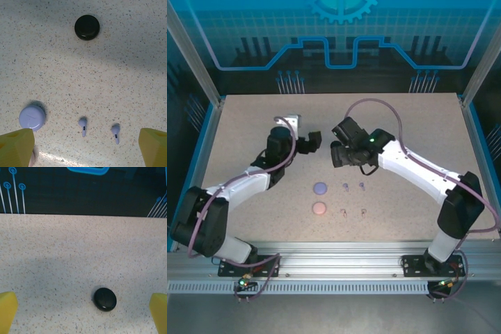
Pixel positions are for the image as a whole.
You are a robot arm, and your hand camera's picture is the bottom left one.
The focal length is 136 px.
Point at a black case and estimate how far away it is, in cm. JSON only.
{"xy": [105, 299], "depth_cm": 27.4}
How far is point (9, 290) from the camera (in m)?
0.262
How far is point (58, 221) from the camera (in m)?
0.439
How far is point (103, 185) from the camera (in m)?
0.432
